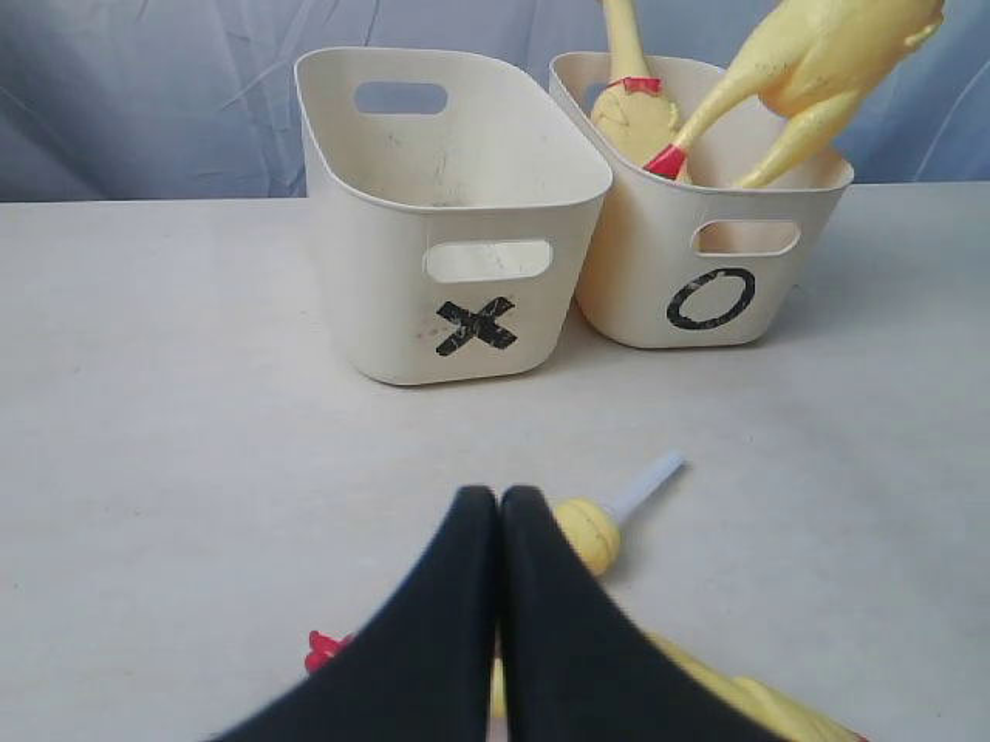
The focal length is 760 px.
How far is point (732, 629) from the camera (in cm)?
40.7
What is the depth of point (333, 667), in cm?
6.9
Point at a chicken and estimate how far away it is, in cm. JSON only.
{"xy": [815, 54], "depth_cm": 46.5}
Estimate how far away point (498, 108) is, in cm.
61.9
